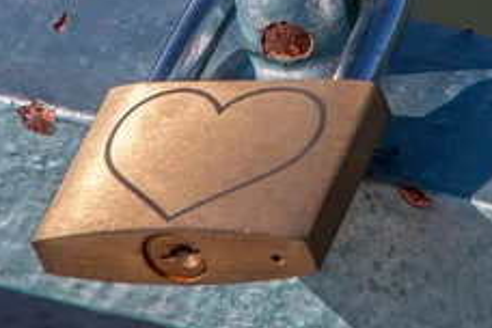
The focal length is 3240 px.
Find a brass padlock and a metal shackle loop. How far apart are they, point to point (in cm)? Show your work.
Brass padlock: pixel (227, 156), depth ~ 42.8 cm
Metal shackle loop: pixel (357, 48), depth ~ 44.6 cm
Gap across the image ~ 2.2 cm
Depth gap = 44.6 - 42.8 = 1.8 cm
Total distance = sqrt(gap across the image**2 + depth gap**2) = sqrt(2.2**2 + 1.8**2) = 2.8 cm
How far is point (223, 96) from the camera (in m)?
0.44
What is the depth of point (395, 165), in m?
0.45
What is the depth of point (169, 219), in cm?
41.9
